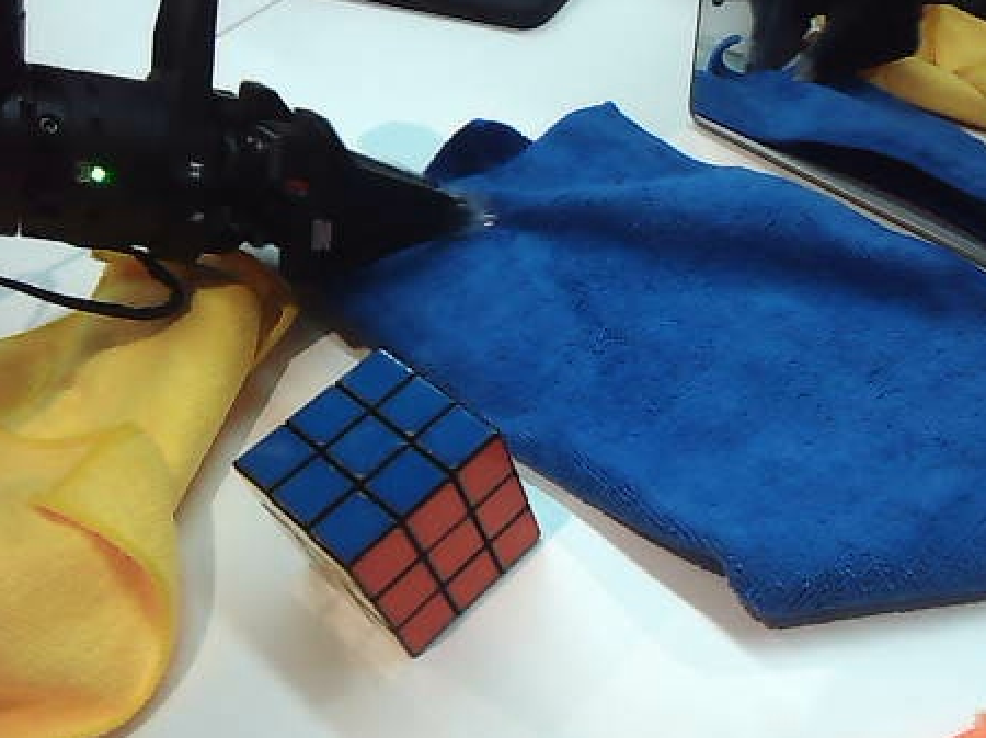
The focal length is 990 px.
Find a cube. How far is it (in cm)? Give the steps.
Position in the image: (393, 480)
Opposite edges: (315, 399), (489, 583)
Apparent size = √((489 - 315)² + (583 - 399)²) = 253 px
Real size ≈ 7.7 cm
Depth = focal length · real size / apparent size = 990 · 7.7 / 253 = 30.1 cm
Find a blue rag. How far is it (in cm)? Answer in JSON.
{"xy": [778, 382], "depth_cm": 34.7}
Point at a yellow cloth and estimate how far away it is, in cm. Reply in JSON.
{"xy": [71, 430], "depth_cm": 35.5}
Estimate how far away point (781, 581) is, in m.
0.285
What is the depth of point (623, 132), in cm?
43.5
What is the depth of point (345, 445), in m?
0.288
